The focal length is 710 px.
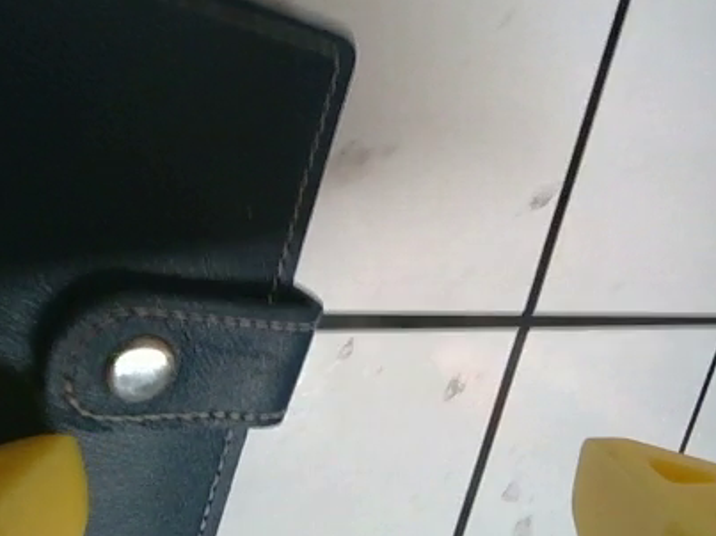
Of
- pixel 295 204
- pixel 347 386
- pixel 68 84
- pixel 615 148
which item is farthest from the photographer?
pixel 615 148

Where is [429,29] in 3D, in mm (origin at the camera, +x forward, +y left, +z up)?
(126, -13, 44)

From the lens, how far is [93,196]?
84 mm

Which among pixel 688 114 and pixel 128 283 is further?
pixel 688 114

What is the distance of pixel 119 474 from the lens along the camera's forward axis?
0.102 m

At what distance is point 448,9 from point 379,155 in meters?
0.030

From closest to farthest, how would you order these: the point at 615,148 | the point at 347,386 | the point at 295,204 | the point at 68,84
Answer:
the point at 68,84 → the point at 295,204 → the point at 347,386 → the point at 615,148

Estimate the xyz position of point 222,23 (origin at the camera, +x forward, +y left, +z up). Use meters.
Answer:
(0.086, 0.017, 0.031)

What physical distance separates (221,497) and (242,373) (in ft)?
0.084

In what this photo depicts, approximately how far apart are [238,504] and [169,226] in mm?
71

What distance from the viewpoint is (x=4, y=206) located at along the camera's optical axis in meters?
0.078

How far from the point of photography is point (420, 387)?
159 mm

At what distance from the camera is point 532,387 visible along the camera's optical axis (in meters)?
0.184

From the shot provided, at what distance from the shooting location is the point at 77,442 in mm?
95

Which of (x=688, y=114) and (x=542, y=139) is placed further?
(x=688, y=114)

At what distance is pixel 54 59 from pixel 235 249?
1.41 inches

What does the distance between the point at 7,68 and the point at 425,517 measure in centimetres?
14.3

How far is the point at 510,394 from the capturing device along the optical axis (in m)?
0.179

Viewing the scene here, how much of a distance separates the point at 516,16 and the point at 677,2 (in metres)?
0.052

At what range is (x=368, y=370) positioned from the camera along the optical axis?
148 millimetres

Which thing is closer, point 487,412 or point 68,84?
point 68,84

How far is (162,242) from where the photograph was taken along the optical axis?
92 millimetres

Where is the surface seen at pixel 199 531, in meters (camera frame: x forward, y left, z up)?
(0.117, 0.026, -0.043)
